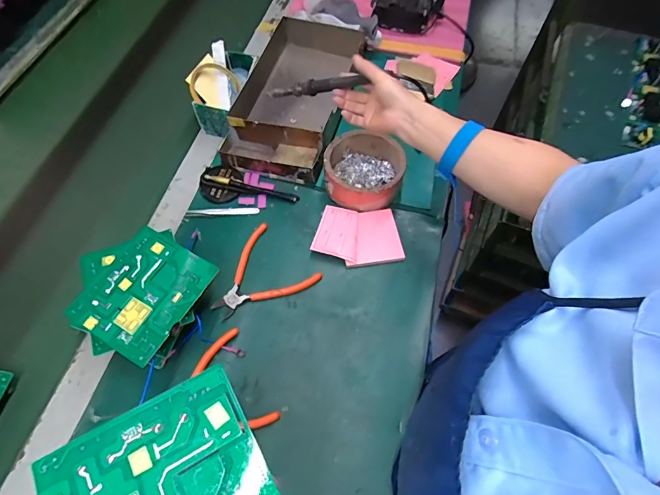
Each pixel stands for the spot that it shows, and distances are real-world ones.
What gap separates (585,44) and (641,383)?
100.6cm

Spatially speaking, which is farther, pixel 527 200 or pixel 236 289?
pixel 236 289

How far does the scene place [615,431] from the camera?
0.169m

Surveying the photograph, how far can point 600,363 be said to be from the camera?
193mm

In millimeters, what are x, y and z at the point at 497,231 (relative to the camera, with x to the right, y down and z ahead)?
(365, -34, 848)

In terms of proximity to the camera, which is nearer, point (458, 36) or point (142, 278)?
point (142, 278)

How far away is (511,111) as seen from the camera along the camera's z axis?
1.279 metres

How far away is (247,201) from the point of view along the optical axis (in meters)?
0.605

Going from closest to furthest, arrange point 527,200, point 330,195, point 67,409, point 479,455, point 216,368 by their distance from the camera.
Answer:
1. point 479,455
2. point 216,368
3. point 527,200
4. point 67,409
5. point 330,195

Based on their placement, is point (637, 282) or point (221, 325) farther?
point (221, 325)

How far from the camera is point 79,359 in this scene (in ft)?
1.607

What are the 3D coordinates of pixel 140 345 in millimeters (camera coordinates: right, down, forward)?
(-203, 105, 411)

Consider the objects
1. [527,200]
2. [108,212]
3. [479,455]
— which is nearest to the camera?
[479,455]

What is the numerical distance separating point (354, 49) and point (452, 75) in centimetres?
19.3

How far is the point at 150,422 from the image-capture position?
268 mm

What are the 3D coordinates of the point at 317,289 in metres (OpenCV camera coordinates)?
(-0.018, 0.058, 0.542)

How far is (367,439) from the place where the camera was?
17.72 inches

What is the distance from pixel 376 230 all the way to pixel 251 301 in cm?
20.5

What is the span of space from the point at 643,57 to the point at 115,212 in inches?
45.44

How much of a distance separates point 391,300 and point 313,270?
0.388ft

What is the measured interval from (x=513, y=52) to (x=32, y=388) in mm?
2343

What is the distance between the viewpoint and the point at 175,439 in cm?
26.4

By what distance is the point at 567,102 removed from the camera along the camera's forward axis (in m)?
0.806
